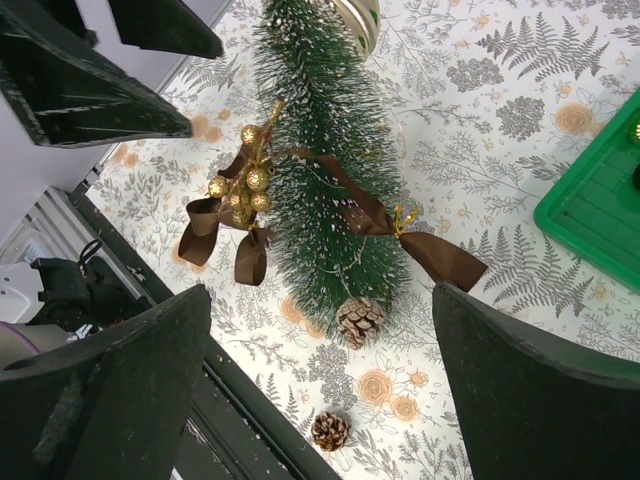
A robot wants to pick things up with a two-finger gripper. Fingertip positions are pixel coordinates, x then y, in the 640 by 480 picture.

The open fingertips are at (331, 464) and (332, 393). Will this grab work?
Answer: Yes

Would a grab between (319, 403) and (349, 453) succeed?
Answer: Yes

